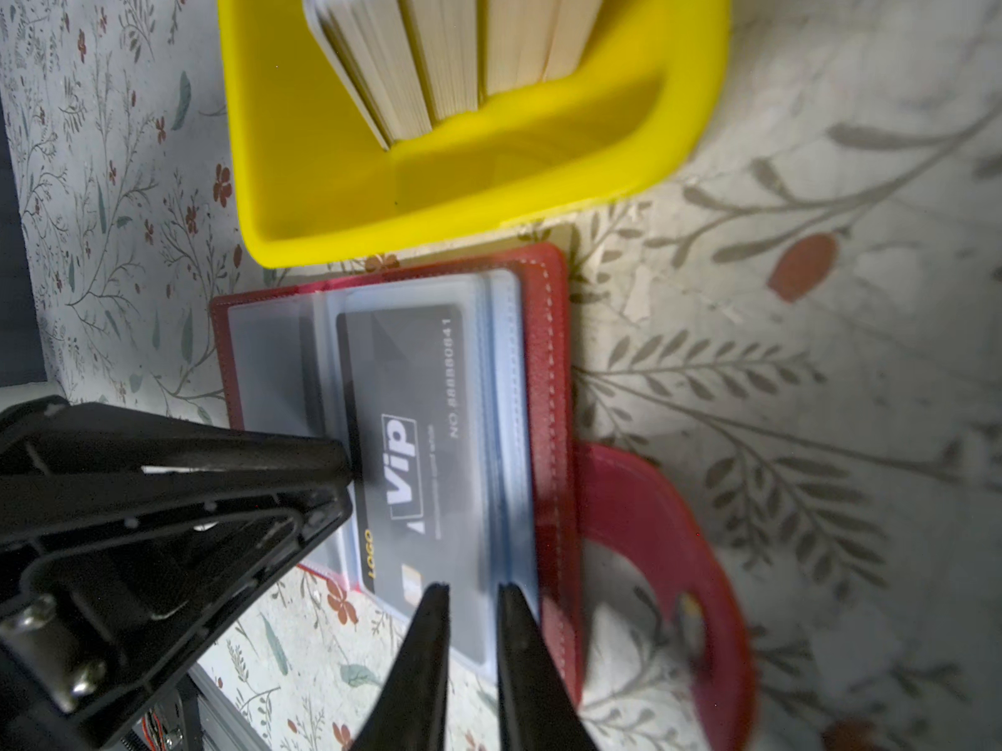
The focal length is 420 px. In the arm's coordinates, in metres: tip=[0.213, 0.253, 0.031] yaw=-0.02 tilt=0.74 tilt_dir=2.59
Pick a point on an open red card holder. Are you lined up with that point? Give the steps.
Open red card holder: pixel (550, 390)
Spot straight below the gripper: (492, 586)
Error right in the image ≈ 0.013 m
Error up in the image ≈ 0.046 m
Image right, in the arm's axes = (cos(yaw), sin(yaw)) = (cos(-0.02), sin(-0.02)) = (1.000, -0.020)
Image up, in the arm's axes = (-sin(yaw), cos(yaw)) = (0.020, 1.000)
Move = error right × image right + error up × image up = 0.013 × (1.000, -0.020) + 0.046 × (0.020, 1.000) = (0.014, 0.046) m
Goal = tip + move = (0.213, 0.253) + (0.014, 0.046) = (0.227, 0.299) m
Distance to move = √(0.014² + 0.046²) = 0.048 m
Lined up (within 0.02 m)? 0.048 ≥ 0.02, so no
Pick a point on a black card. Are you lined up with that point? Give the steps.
Black card: pixel (408, 390)
Spot straight below the gripper: (492, 586)
Error right in the image ≈ -0.026 m
Error up in the image ≈ 0.042 m
Image right, in the arm's axes = (cos(yaw), sin(yaw)) = (cos(-0.02), sin(-0.02)) = (1.000, -0.020)
Image up, in the arm's axes = (-sin(yaw), cos(yaw)) = (0.020, 1.000)
Move = error right × image right + error up × image up = -0.026 × (1.000, -0.020) + 0.042 × (0.020, 1.000) = (-0.025, 0.043) m
Goal = tip + move = (0.213, 0.253) + (-0.025, 0.043) = (0.188, 0.296) m
Distance to move = √((-0.025)² + 0.043²) = 0.050 m
Lined up (within 0.02 m)? 0.050 ≥ 0.02, so no
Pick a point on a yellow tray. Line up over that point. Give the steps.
Yellow tray: pixel (296, 182)
Spot straight below the gripper: (492, 586)
Error right in the image ≈ -0.041 m
Error up in the image ≈ 0.089 m
Image right, in the arm's axes = (cos(yaw), sin(yaw)) = (cos(-0.02), sin(-0.02)) = (1.000, -0.020)
Image up, in the arm's axes = (-sin(yaw), cos(yaw)) = (0.020, 1.000)
Move = error right × image right + error up × image up = -0.041 × (1.000, -0.020) + 0.089 × (0.020, 1.000) = (-0.039, 0.090) m
Goal = tip + move = (0.213, 0.253) + (-0.039, 0.090) = (0.174, 0.343) m
Distance to move = √((-0.039)² + 0.090²) = 0.098 m
Lined up already (within 0.02 m)? 0.098 ≥ 0.02, so no
